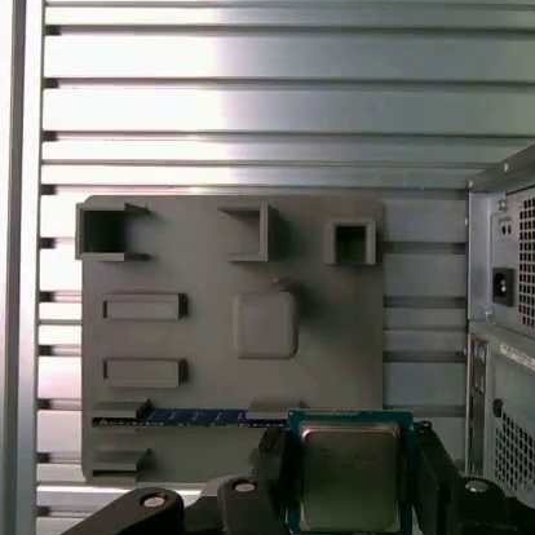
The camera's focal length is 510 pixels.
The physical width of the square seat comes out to 1 inch.
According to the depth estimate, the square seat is 9 inches from the camera.
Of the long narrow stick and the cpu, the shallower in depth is the cpu.
